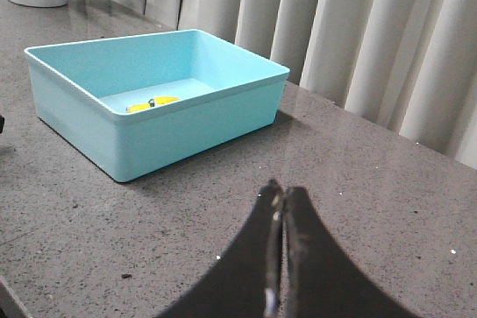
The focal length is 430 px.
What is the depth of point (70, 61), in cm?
65.9
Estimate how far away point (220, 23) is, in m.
1.05
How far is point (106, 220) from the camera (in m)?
0.47
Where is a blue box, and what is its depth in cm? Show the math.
Pixel: (229, 88)
Opposite edges: (41, 118), (282, 92)
Size in the image = sqrt((282 - 41)**2 + (118 - 92)**2) = 242 px
Actual size ~ 35.5 cm
Distance = focal length * actual size / size in the image = 430 * 35.5 / 242 = 63.1 cm
